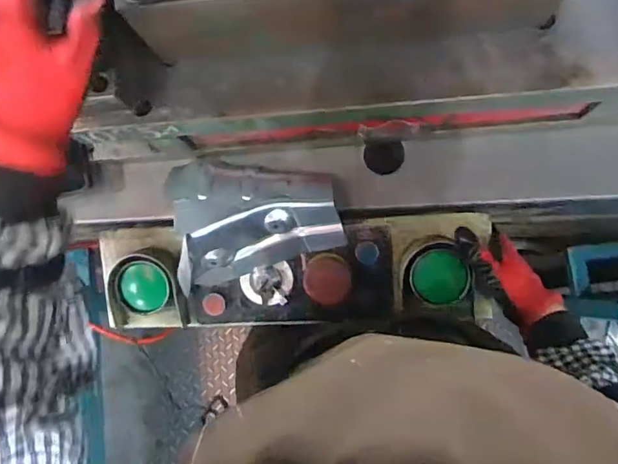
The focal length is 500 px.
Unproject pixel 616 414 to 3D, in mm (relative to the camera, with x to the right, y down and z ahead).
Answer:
(175, 104, 290)

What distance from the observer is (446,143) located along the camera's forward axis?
0.61m

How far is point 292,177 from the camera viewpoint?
59.1 centimetres

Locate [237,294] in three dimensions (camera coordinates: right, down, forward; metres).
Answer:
(-0.092, 0.080, 0.648)

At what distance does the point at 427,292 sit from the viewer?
608mm

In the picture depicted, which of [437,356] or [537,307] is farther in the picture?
[537,307]

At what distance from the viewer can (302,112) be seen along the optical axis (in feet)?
1.70

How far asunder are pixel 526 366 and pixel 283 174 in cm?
35.2

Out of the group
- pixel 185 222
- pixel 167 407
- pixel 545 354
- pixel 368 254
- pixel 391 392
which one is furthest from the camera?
pixel 167 407

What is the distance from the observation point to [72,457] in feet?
1.05

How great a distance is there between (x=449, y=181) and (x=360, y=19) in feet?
0.81

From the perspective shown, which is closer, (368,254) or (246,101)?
(246,101)

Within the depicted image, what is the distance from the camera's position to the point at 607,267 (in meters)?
1.28

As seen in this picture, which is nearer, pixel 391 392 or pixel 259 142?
pixel 391 392

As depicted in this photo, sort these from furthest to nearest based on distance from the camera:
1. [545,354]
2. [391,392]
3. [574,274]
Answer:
[574,274], [545,354], [391,392]

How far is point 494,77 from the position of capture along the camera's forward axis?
49.0cm

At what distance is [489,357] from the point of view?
0.33m

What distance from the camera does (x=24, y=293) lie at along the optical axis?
1.101 ft

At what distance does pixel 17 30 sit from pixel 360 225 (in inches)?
16.75

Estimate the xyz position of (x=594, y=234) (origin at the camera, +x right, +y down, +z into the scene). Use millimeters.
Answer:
(552, 4, 985)

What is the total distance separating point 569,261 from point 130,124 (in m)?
0.88

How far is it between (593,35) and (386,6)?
20.3 centimetres

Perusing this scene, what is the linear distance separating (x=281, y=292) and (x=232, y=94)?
25.5 cm
